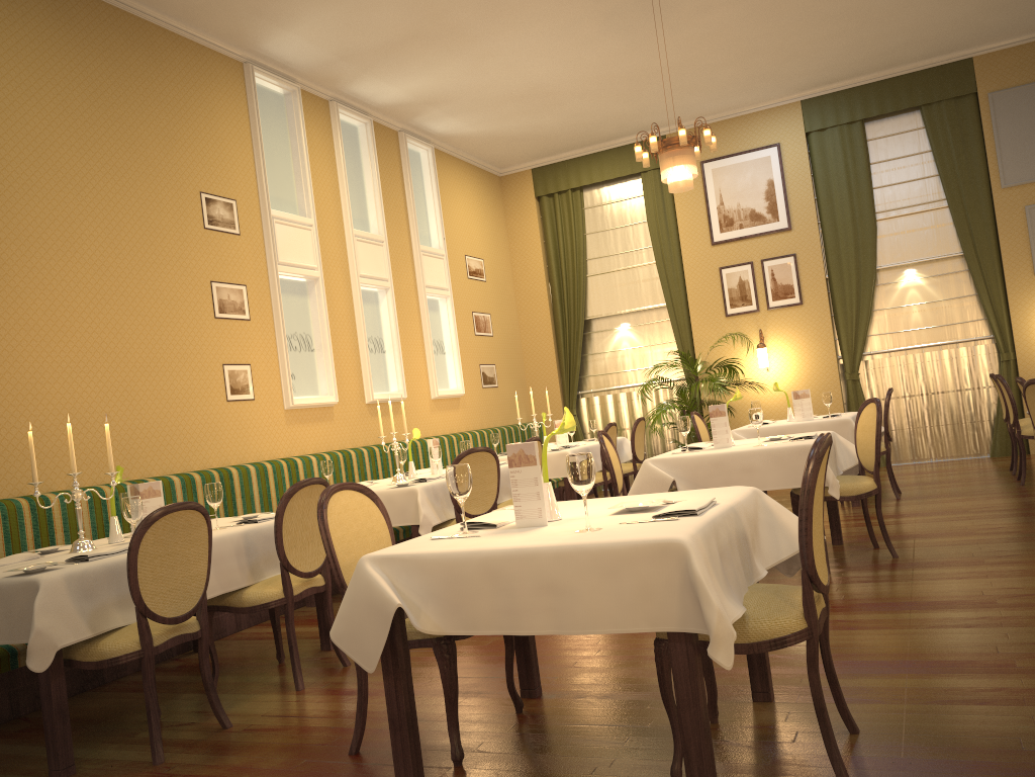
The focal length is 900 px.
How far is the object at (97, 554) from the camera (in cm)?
377.8
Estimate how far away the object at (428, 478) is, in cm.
623.9
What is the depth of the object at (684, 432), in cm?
573.1
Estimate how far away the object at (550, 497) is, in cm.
302.6
